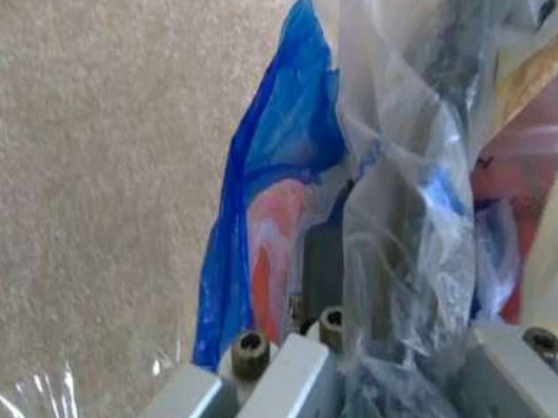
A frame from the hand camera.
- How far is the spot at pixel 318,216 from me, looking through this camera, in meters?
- Maybe 0.142 m.
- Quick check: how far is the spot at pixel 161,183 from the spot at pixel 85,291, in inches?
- Around 4.3 in.
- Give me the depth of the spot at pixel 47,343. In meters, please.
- The depth is 0.391 m.
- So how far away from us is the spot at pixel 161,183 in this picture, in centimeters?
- The camera is 47.1 cm from the spot at pixel 161,183.
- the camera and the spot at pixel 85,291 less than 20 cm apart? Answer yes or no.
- no
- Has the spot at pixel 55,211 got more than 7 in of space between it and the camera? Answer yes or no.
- yes
